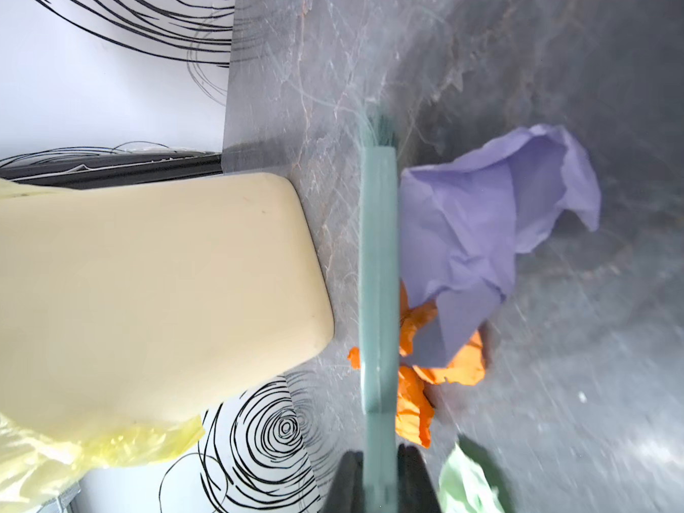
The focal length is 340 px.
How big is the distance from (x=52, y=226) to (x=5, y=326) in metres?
0.066

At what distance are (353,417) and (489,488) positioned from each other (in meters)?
0.199

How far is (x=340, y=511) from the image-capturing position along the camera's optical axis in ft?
0.221

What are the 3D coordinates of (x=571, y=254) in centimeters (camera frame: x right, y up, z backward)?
(7.4, 0.0, -10.2)

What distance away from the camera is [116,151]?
68.9cm

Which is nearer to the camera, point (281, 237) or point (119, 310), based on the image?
point (119, 310)

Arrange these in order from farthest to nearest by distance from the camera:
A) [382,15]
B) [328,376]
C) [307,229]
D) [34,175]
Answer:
1. [34,175]
2. [328,376]
3. [307,229]
4. [382,15]

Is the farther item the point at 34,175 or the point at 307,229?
the point at 34,175

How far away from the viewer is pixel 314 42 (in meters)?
0.231

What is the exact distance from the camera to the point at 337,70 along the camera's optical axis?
0.690ft

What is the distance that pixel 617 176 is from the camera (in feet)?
0.281

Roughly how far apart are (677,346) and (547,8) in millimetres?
95

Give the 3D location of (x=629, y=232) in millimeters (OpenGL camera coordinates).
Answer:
(79, 6, -86)

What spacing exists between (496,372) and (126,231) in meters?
0.267

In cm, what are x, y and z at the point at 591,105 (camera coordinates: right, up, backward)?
(6.9, 3.9, -8.8)

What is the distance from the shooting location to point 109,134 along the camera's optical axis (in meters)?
0.633

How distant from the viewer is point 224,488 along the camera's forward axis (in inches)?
26.97

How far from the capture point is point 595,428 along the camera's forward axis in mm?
106

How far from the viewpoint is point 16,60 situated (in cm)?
45.1

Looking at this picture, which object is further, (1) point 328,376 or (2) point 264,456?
(2) point 264,456

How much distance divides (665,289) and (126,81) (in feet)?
2.071

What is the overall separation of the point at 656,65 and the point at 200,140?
74.3 centimetres

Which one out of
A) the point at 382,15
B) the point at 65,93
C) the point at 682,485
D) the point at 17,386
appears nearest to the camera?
the point at 682,485
